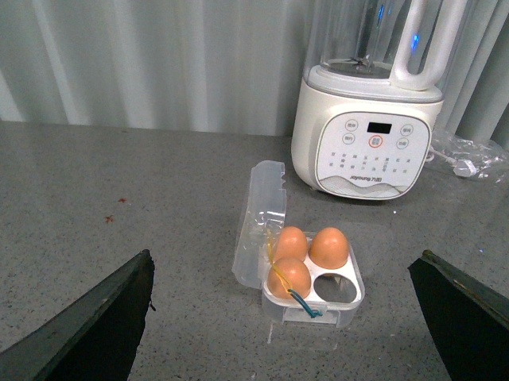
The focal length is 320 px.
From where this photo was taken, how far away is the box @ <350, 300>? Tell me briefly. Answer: Depth: 11.8 inches.
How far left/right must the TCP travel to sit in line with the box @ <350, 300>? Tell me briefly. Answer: Just about 3.3 inches to the right.
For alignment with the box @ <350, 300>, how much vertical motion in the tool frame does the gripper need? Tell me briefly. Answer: Target offset 6.6 inches down.
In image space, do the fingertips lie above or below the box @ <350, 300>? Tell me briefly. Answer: The fingertips appear above the box @ <350, 300> in the photo.
